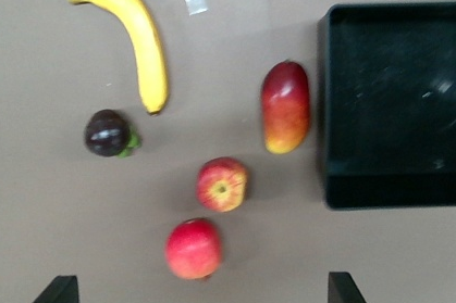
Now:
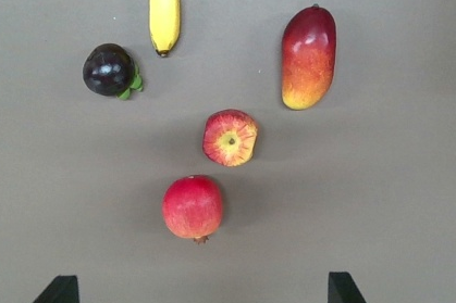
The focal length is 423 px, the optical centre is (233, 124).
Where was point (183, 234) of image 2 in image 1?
[186, 275]
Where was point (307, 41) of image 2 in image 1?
[283, 93]
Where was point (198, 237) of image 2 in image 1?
[200, 277]
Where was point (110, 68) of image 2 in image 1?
[107, 133]
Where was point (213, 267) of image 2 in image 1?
[218, 301]
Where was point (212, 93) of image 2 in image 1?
[202, 144]
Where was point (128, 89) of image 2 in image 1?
[126, 148]
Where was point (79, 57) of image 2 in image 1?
[78, 122]
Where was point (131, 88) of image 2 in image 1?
[128, 147]
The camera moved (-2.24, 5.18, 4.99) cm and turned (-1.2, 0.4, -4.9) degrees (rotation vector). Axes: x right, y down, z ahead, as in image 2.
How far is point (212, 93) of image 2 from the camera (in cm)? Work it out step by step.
Same point in image 1: (202, 144)
Lens distortion: small
With the camera's turn undone = (202, 144) rotated by (1.2, -0.4, 4.9) degrees = (198, 132)
Disparity in y = 132 − 93 = 39 px
Pixels from centre = 132 − 124 = 8 px
Depth = (focal length × move down − pixels from centre × move ahead) / disparity = (423 × 5.18 − 8 × 4.99) / 39 = (2191.14 − 39.92) / 39 = 2151.22 / 39 = 55.2 cm
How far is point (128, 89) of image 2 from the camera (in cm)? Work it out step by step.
Same point in image 1: (126, 148)
Lens distortion: small
With the camera's turn undone = (126, 148) rotated by (1.2, -0.4, 4.9) degrees = (122, 130)
Disparity in y = 130 − 89 = 41 px
Pixels from centre = 130 − 124 = 6 px
Depth = (focal length × move down − pixels from centre × move ahead) / disparity = (423 × 5.18 − 6 × 4.99) / 41 = (2191.14 − 29.94) / 41 = 2161.2 / 41 = 52.7 cm
